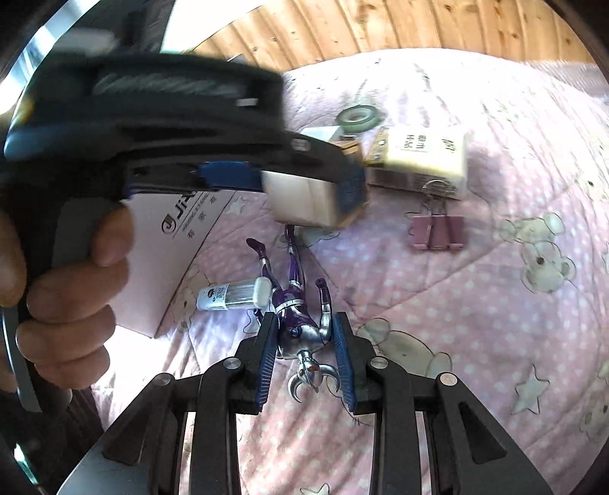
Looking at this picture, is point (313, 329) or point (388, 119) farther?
point (388, 119)

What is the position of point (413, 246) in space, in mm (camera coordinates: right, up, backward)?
(66, 7, -132)

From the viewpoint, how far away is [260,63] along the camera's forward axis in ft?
1.500

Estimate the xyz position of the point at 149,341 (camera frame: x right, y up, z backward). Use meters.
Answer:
(-0.162, -0.087, -0.194)

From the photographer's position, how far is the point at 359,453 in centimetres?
8.9

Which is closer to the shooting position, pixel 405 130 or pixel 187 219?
pixel 405 130

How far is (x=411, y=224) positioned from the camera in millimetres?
141

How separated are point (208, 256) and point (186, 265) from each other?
1.11 inches

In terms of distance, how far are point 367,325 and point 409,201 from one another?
90 mm

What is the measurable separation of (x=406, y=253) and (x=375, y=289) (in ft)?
0.099

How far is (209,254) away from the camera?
21.1cm

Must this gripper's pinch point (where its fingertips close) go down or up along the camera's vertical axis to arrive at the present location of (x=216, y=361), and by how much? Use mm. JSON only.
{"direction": "down", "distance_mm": 39}

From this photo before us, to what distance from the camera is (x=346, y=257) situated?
150 mm

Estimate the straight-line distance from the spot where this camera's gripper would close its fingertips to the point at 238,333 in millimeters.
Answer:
58

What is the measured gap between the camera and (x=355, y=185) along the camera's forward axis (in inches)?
5.31

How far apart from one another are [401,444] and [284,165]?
0.100m

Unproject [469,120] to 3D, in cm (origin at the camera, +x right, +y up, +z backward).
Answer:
(16.5, 13.7, -16.0)

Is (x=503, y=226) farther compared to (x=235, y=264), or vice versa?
(x=235, y=264)

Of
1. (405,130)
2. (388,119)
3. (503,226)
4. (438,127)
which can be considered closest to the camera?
(503,226)

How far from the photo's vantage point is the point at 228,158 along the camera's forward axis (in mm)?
69

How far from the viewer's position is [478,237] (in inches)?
4.56

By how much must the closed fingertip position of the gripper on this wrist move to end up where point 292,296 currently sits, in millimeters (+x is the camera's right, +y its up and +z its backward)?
(-8, 15, -4)

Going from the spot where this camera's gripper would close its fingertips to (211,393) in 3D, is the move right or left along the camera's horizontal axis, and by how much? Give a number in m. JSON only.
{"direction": "left", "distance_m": 0.030}

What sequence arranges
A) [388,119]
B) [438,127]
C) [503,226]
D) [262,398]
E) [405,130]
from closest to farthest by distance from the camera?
[262,398] → [503,226] → [405,130] → [438,127] → [388,119]

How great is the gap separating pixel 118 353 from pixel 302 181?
30.1 centimetres

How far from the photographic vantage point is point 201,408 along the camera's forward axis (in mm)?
54

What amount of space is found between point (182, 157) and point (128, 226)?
4.3 centimetres
